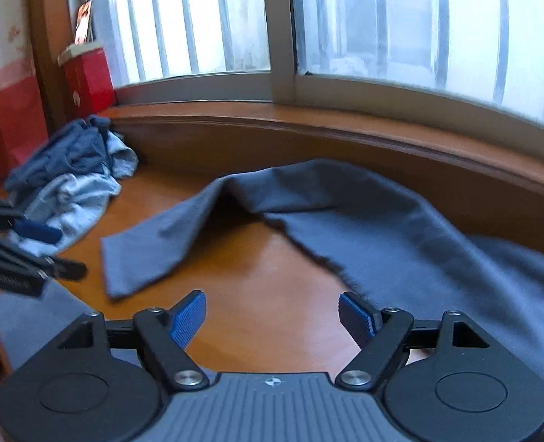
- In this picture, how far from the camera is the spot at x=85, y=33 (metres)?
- 0.537 m
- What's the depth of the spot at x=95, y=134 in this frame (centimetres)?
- 45.7 cm
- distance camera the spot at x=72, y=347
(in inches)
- 2.4 in
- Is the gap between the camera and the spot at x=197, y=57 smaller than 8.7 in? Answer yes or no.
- No
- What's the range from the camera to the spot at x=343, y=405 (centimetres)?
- 4.4 cm
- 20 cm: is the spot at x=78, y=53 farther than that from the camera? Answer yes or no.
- Yes
